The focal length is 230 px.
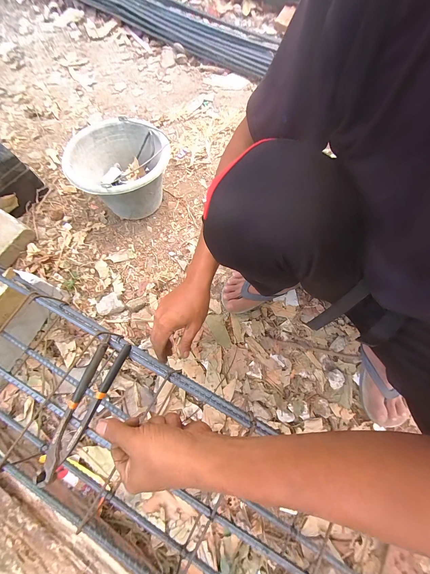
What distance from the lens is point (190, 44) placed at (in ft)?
2.732

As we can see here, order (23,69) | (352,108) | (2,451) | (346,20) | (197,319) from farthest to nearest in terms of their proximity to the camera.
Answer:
(23,69), (2,451), (197,319), (352,108), (346,20)

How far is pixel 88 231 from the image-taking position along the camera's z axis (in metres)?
0.651

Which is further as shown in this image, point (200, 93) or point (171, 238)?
point (200, 93)

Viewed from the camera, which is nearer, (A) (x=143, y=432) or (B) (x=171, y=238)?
(A) (x=143, y=432)

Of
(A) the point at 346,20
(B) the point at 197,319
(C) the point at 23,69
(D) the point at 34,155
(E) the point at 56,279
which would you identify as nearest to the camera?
(A) the point at 346,20

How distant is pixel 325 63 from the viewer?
189mm

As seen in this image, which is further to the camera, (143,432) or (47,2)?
(47,2)

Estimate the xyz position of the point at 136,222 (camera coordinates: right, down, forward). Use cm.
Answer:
(-22.9, -18.6, 66.2)

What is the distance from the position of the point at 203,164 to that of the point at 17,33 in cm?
86.1

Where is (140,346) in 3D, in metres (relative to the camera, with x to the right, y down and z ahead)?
(-0.185, 0.147, 0.563)

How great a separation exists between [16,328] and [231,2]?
1.549 meters

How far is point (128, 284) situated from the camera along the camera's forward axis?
2.001ft

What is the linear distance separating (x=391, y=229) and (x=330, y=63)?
152mm

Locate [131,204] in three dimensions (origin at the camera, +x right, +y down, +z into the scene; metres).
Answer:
(-0.217, -0.211, 0.588)

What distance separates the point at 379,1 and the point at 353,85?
0.141 ft

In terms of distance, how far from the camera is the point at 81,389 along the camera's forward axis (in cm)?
35.4

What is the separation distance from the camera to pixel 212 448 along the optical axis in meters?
0.223

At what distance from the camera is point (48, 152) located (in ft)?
2.305

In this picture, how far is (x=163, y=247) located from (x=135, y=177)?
0.190 m

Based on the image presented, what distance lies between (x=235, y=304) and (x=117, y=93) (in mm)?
852

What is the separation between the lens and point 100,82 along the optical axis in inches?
31.60

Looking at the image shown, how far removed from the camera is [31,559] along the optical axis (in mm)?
387
